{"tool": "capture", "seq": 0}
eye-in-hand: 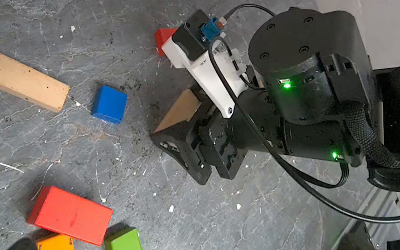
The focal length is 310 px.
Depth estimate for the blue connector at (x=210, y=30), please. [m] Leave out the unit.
0.281
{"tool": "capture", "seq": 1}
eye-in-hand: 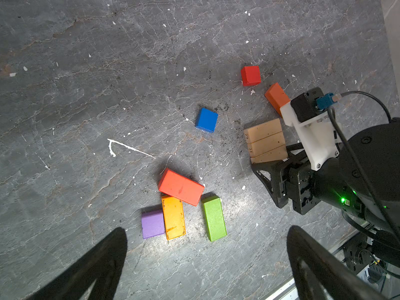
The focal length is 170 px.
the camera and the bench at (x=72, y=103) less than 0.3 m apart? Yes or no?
Yes.
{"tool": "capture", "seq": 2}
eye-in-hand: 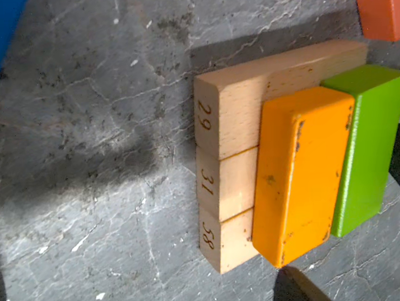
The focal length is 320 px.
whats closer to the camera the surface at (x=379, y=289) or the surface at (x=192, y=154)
surface at (x=192, y=154)
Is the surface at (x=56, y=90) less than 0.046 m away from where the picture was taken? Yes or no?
No.
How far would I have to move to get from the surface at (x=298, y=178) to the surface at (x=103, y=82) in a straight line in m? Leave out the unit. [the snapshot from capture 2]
0.071
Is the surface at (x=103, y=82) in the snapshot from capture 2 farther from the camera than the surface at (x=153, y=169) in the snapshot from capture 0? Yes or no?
No.
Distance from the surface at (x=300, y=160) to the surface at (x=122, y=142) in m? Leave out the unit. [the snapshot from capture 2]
0.058
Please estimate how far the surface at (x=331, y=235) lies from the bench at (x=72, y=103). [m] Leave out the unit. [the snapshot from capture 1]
0.542
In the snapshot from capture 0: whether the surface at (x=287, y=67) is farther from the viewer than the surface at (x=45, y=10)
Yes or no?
No.
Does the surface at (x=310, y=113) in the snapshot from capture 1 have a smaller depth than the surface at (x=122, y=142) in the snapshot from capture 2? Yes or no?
No.
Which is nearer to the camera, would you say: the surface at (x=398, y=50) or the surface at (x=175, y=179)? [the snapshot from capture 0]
surface at (x=175, y=179)
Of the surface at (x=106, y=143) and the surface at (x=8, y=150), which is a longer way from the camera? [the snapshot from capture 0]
surface at (x=106, y=143)
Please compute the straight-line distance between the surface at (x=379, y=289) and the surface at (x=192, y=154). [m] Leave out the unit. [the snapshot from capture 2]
0.240
